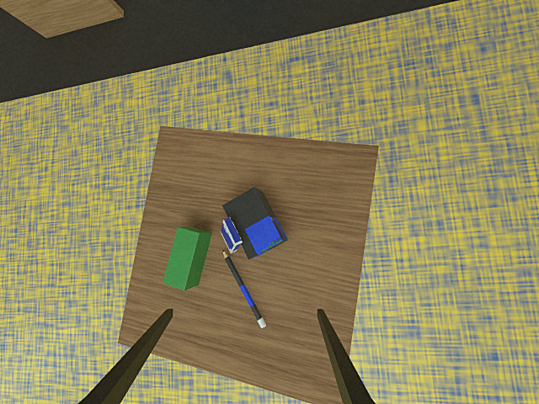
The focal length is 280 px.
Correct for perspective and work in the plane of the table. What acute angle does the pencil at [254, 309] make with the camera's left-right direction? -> 59°
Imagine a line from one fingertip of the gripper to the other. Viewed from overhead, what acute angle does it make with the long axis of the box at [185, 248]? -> 76°
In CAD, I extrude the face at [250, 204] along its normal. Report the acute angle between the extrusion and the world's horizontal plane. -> 90°
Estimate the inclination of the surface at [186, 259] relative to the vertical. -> 89°
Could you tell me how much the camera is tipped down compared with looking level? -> 76°
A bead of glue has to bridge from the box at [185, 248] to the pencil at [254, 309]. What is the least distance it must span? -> 0.030 m
